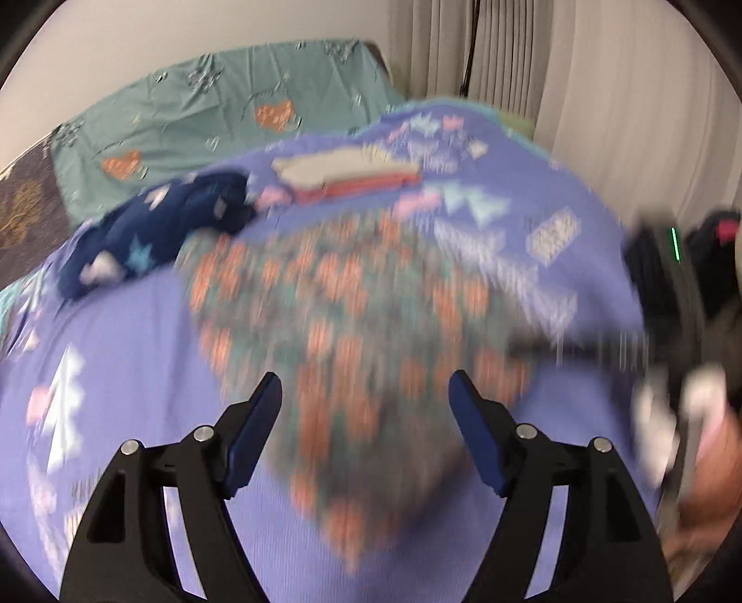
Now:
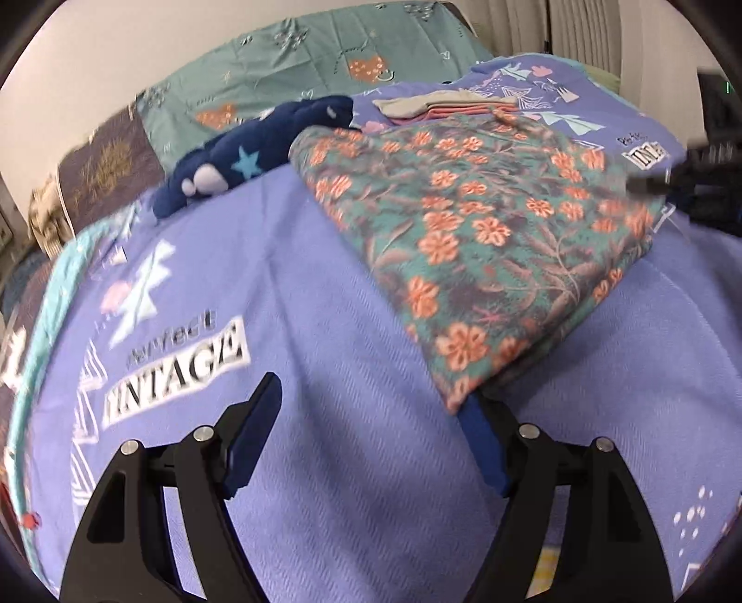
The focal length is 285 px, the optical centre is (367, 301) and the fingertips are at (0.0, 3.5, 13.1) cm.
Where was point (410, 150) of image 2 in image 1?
[290, 283]
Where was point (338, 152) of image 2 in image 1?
[219, 284]
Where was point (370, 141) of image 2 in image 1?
[252, 262]
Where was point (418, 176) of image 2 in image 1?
[296, 330]
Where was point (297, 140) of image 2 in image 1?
[181, 255]
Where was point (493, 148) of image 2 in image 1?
[373, 283]
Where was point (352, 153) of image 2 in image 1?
[232, 288]
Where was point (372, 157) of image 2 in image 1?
[252, 295]
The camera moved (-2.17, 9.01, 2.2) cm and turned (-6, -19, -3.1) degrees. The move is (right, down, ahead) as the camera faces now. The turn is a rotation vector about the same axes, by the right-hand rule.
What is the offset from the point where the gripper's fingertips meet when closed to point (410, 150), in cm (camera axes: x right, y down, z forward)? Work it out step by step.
Same point in image 1: (290, 283)
Lens distortion: too large to triangulate
Depth ≈ 22.7 cm
Right of the camera ≈ 3.8 cm
Down from the camera ≈ -13.6 cm
From the fingertips = (right, down, depth) - fingertips = (3.8, -13.6, 22.7) - (0.0, 3.5, 13.1) = (3.8, -17.1, 9.6) cm
Between the fingers? no
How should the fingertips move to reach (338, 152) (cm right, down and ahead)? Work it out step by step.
Same point in image 1: (219, 284)
Lens distortion: too large to triangulate
Depth ≈ 23.0 cm
Right of the camera ≈ -2.6 cm
Down from the camera ≈ -13.4 cm
From the fingertips = (right, down, depth) - fingertips = (-2.6, -13.4, 23.0) - (0.0, 3.5, 13.1) = (-2.6, -16.9, 9.9) cm
Between the fingers? no
